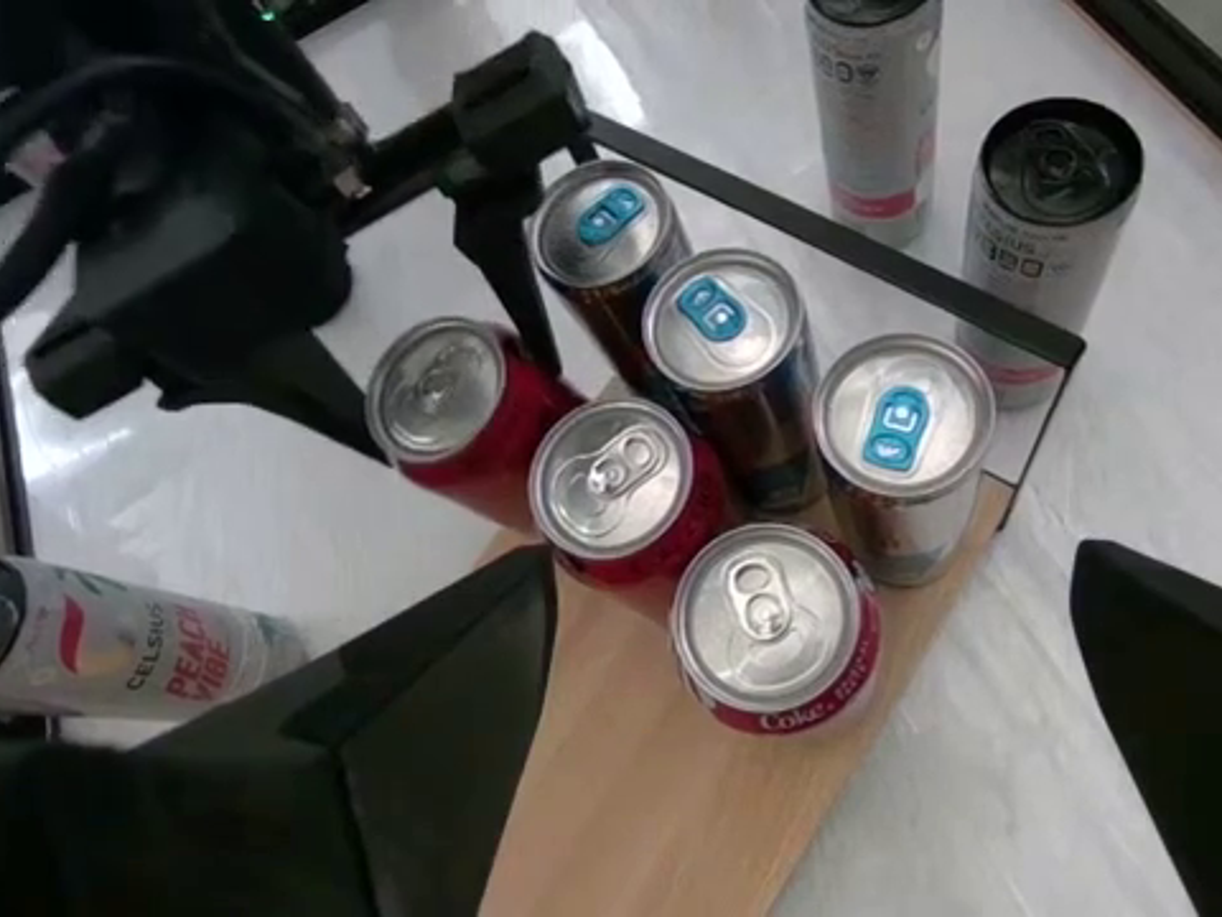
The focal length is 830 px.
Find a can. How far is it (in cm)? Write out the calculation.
Position in the image: (775, 620)
Opposite edges: (775, 526), (775, 734)
Size in pixels = 734 - 526 = 208 px
True size ~ 6.0 cm
Distance from the camera = focal length * true size / size in pixels = 830 * 6.0 / 208 = 23.9 cm
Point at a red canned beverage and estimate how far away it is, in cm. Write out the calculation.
Position in the image: (464, 403)
Opposite edges: (435, 489), (509, 335)
Size in pixels = sqrt((509 - 435)**2 + (489 - 335)**2) = 171 px
True size ~ 5.9 cm
Distance from the camera = focal length * true size / size in pixels = 830 * 5.9 / 171 = 28.6 cm
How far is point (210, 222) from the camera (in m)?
0.185
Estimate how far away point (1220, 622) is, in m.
0.085
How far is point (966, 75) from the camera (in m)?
0.501
